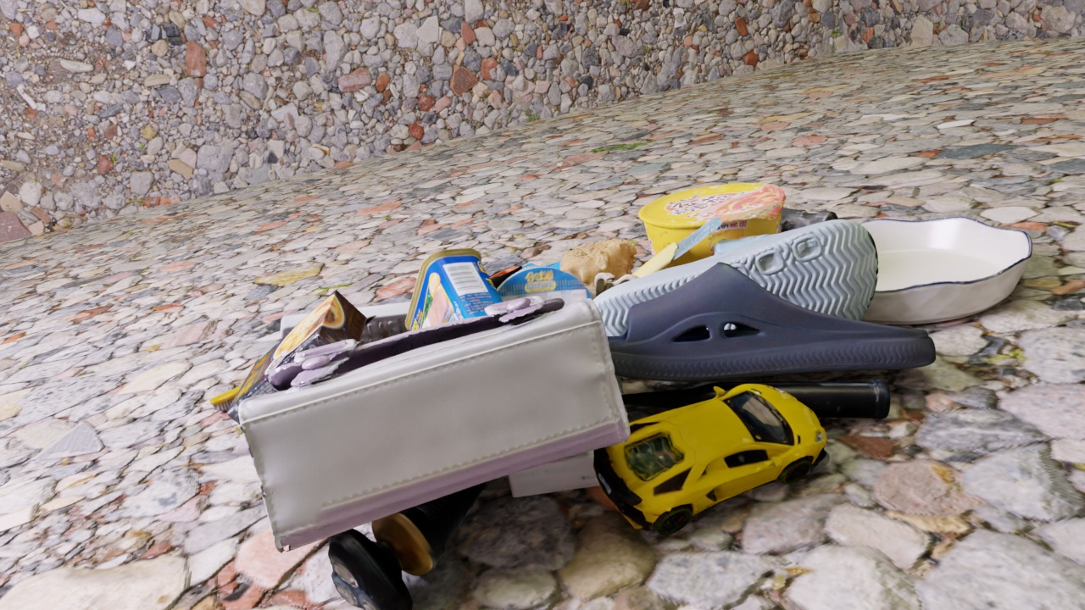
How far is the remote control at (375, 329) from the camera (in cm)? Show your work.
Edges: (279, 332), (405, 319)
Physical size parallel to the image plane ≈ 12.9 cm
Size in the image = √((405 - 279)² + (332 - 319)²) = 127 px
Focal length ≈ 780 px
Distance from the camera = focal length × physical size / size in the image = 780 × 12.9 / 127 = 79.2 cm
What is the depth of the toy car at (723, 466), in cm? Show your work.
Edges: (607, 496), (810, 409)
Physical size parallel to the image plane ≈ 13.7 cm
Size in the image = √((810 - 607)² + (496 - 409)²) = 221 px
Distance from the camera = focal length × physical size / size in the image = 780 × 13.7 / 221 = 48.4 cm
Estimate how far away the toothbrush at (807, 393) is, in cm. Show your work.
Edges: (623, 400), (891, 400)
Physical size parallel to the image plane ≈ 18.7 cm
Size in the image = 891 - 623 = 268 px
Distance from the camera = focal length × physical size / size in the image = 780 × 18.7 / 268 = 54.4 cm
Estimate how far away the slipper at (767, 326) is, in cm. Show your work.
Edges: (611, 355), (929, 334)
Physical size parallel to the image plane ≈ 23.6 cm
Size in the image = √((929 - 611)² + (355 - 334)²) = 319 px
Distance from the camera = focal length × physical size / size in the image = 780 × 23.6 / 319 = 57.7 cm
